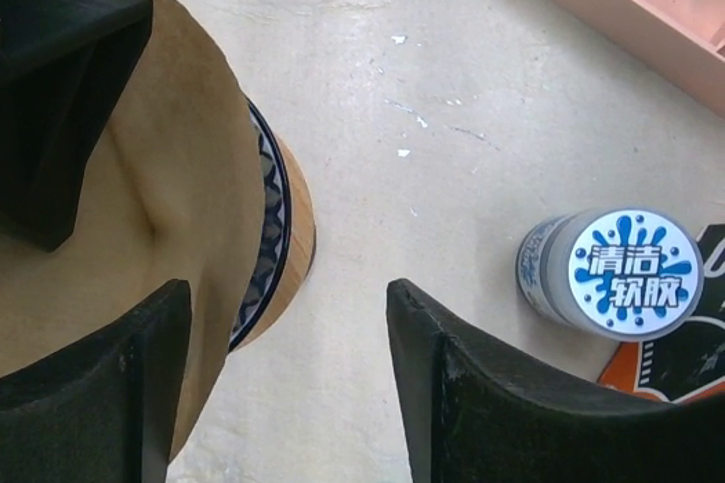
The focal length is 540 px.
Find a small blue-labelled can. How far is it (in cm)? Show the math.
Pixel: (616, 273)
Edge pixels: (610, 210), (610, 337)
Apparent span = 337 - 210 = 127 px
True span ≈ 6.0 cm
Depth = focal length · true span / apparent span = 540 · 6.0 / 127 = 25.5 cm
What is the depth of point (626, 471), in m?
0.048
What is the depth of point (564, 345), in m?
0.320
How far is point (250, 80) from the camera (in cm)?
34.6
